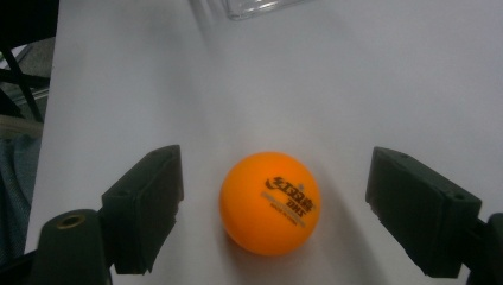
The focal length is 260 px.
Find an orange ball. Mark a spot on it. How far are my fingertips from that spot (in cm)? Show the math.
Where the fingertips would meet: pixel (271, 162), depth ≈ 11.2 cm
Orange ball: pixel (269, 194), depth ≈ 8.2 cm
Forward = object depth − fingertip depth = 8.2 − 11.2 = -3.0 cm
Right of the fingertips ≈ -0.3 cm
Down from the fingertips ≈ 0.8 cm
Distance = √(forward² + right² + down²) = √((-3.0)² + (-0.3)² + 0.8²) = 3.1 cm
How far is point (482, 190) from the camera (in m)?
0.120
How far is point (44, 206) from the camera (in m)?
0.136
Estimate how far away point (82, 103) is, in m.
0.173
